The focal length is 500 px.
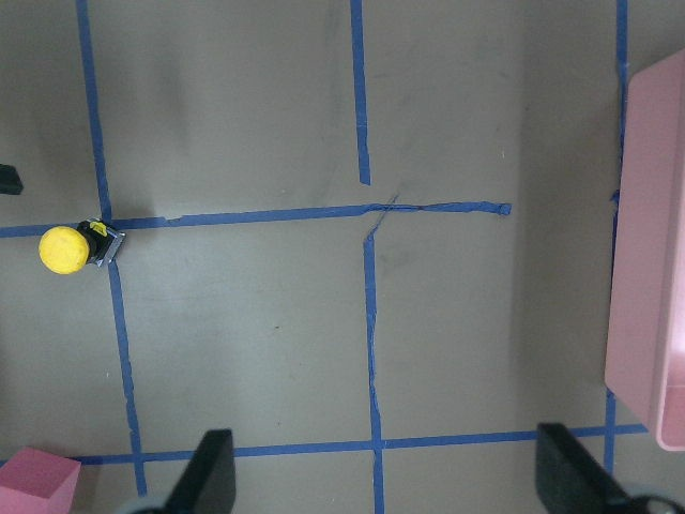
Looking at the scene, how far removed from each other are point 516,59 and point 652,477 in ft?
1.44

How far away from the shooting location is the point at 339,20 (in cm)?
43.7

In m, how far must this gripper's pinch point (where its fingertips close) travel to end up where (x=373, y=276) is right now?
0.32

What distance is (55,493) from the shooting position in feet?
1.50

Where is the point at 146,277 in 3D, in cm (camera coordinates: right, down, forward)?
(-18.8, 1.8, 47.3)

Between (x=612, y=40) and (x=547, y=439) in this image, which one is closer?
(x=547, y=439)

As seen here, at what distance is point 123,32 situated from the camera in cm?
43.8

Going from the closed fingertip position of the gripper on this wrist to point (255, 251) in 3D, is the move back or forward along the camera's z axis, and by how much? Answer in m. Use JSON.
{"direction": "forward", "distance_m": 0.309}

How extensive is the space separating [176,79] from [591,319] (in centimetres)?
44.9

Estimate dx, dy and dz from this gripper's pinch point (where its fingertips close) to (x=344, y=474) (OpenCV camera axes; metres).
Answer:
(-0.012, 0.162, 0.346)

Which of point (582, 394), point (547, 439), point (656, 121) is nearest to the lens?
point (547, 439)

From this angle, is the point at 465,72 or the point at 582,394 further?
the point at 582,394

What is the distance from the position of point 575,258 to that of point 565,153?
99 mm

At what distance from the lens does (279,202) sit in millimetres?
463

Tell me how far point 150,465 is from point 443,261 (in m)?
0.36

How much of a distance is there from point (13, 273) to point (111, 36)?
0.786 feet

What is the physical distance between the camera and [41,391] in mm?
491

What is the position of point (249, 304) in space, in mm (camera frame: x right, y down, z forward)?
(-90, 44, 478)

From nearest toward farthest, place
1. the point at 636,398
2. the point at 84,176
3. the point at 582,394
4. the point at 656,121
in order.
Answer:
the point at 656,121 < the point at 636,398 < the point at 84,176 < the point at 582,394

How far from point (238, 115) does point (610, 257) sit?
1.224 feet

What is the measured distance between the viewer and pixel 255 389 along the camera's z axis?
492 mm

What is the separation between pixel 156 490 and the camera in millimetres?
508

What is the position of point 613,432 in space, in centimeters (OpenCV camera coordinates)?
(27.2, 17.5, 50.0)

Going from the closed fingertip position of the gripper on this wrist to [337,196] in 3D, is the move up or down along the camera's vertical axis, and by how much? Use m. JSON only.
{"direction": "up", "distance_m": 0.116}

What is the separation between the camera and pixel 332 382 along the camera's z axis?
1.610 ft

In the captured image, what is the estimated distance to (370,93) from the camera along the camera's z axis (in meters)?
0.45

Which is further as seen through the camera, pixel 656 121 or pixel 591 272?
pixel 591 272
